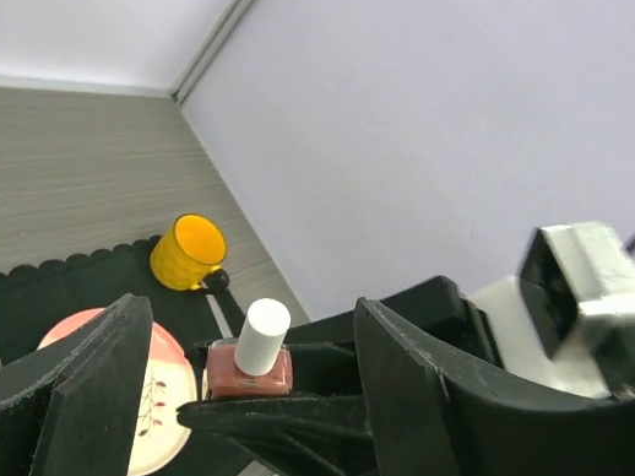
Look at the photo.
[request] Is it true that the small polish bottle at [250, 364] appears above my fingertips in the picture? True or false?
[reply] False
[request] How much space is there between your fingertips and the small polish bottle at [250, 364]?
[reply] Around 4 cm
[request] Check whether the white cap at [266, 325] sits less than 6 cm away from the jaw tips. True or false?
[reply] True
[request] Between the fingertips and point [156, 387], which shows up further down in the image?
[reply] Point [156, 387]
